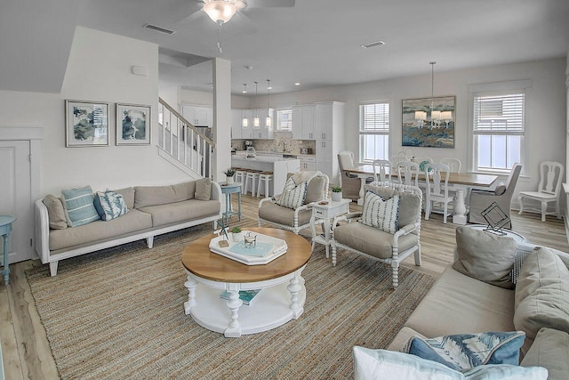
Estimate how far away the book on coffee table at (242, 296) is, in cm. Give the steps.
Opposite edges: (220, 294), (259, 292)
True size ≈ 32.7 cm
Apparent size = √((259 − 220)² + (294 − 292)²) = 39 px
Focal length ≈ 340 px
Depth = focal length × true size ÷ apparent size = 340 × 32.7 ÷ 39 = 285.1 cm
